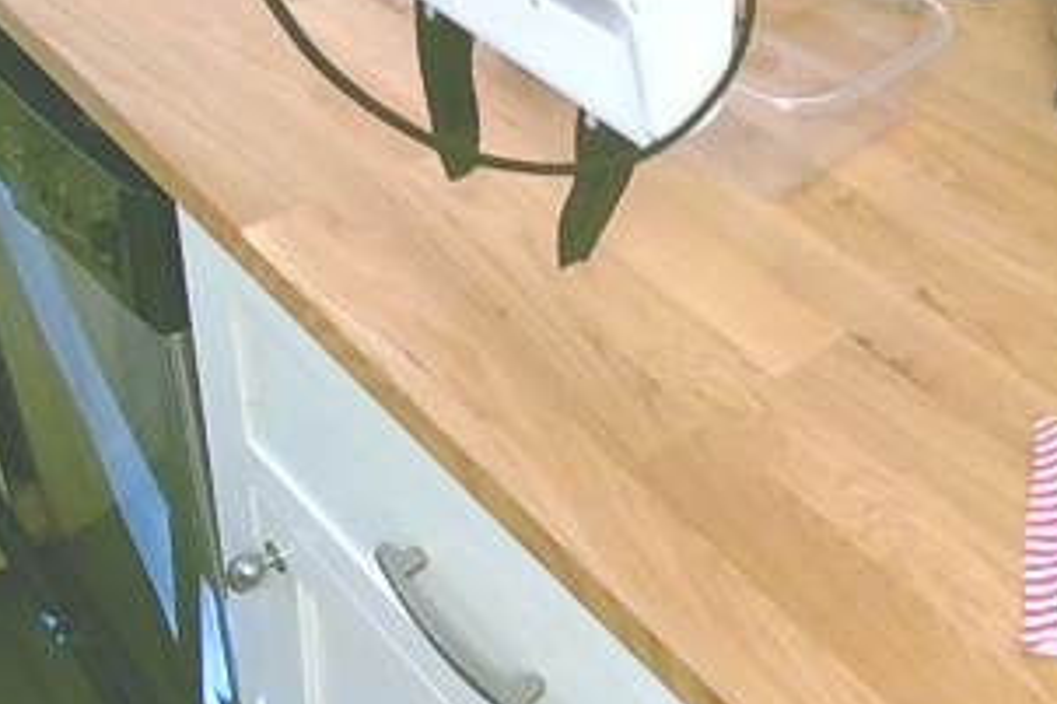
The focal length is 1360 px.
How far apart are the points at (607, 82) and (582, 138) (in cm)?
4.4
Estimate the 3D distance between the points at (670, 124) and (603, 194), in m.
0.08
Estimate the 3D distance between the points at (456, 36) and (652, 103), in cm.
14.0
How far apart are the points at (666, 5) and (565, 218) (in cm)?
14.0
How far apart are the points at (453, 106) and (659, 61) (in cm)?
16.6
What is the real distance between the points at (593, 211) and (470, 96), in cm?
9.4
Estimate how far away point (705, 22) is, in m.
0.52
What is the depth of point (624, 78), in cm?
53.1
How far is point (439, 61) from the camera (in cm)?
63.3
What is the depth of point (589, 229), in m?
0.61
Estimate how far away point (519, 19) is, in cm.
56.5
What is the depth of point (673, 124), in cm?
52.7
